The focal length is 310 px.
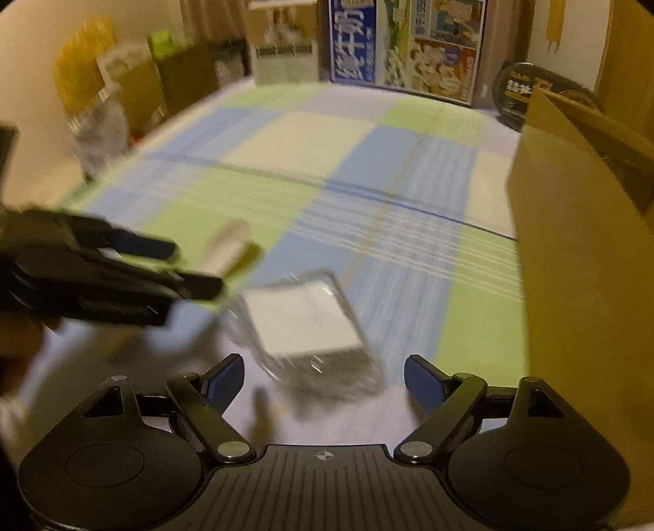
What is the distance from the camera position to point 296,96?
0.504 m

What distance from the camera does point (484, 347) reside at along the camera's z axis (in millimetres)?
185

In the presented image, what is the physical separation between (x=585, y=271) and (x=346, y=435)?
0.156 m

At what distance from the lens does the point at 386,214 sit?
0.277 metres

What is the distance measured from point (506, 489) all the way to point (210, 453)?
0.195 ft

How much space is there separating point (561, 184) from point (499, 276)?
0.307ft

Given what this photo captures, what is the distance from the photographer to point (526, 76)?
0.364m

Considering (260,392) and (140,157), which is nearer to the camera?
(260,392)

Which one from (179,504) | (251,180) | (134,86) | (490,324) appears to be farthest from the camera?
(134,86)

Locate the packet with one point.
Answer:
[309, 330]

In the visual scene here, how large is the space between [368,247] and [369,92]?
1.322 feet

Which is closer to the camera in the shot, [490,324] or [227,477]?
[227,477]

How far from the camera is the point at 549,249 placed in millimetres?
172

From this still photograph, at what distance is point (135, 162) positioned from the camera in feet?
1.258

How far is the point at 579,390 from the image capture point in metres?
0.101

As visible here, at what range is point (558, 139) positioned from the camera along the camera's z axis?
16.4cm

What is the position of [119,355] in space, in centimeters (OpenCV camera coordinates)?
(-15.1, 6.3, 18.5)

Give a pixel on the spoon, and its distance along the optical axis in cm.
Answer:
[227, 246], 24.4 cm

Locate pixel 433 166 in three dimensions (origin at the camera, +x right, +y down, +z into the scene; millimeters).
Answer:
(123, -116, 334)
